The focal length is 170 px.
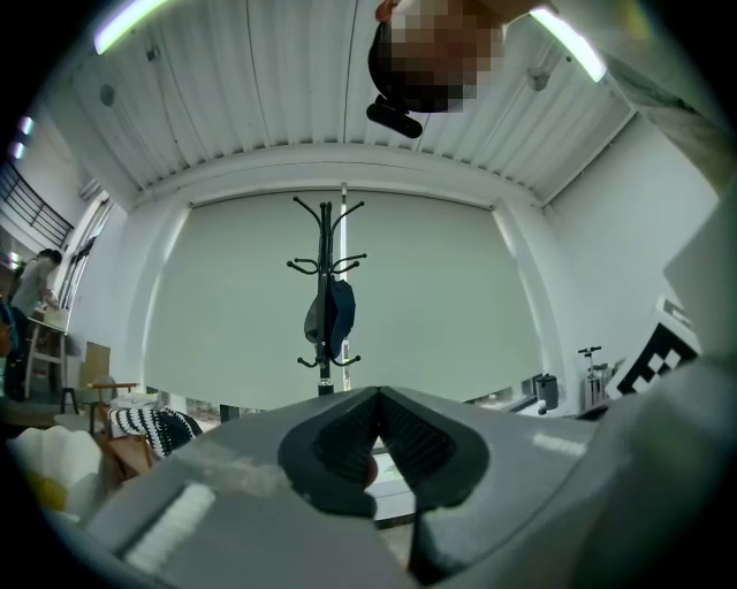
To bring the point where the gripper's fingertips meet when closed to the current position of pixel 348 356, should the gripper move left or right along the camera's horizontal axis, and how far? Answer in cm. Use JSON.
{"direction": "left", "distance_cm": 15.8}

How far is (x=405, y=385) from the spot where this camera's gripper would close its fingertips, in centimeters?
103.3

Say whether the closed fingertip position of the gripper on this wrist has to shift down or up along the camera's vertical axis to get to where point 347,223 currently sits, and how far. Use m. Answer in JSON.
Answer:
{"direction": "up", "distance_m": 0.676}

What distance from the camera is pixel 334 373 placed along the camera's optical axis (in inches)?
38.63

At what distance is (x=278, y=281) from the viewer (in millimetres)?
1120

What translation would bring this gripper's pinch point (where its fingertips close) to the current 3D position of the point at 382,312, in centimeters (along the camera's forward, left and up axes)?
(103.1, -5.9, -3.7)

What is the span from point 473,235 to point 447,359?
123.6 cm

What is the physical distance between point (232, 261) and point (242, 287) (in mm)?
270

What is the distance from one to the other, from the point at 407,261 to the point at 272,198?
1.389 m

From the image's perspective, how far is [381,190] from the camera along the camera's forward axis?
1528mm

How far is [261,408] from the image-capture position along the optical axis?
2.768 feet

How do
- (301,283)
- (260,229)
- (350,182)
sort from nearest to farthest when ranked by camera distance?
1. (301,283)
2. (260,229)
3. (350,182)

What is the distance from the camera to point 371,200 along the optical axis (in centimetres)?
148.1

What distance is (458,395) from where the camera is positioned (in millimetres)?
1010

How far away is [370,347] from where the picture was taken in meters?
1.054

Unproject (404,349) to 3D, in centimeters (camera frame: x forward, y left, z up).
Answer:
(107.6, -20.5, -32.4)

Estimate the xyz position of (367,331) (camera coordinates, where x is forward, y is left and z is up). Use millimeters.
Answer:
(1087, 32, -212)

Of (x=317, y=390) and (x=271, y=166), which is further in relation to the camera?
(x=271, y=166)

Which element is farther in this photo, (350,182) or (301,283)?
(350,182)

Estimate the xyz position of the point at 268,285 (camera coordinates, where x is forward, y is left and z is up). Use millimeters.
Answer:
(1101, 726, 91)

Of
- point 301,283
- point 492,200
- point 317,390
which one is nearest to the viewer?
point 317,390

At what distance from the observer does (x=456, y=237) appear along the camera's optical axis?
1.467 m

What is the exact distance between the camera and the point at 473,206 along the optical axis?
1.696 m

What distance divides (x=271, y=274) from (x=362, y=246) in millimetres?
704

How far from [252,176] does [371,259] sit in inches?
57.03

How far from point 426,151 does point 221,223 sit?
2128mm

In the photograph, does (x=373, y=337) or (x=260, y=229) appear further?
(x=260, y=229)
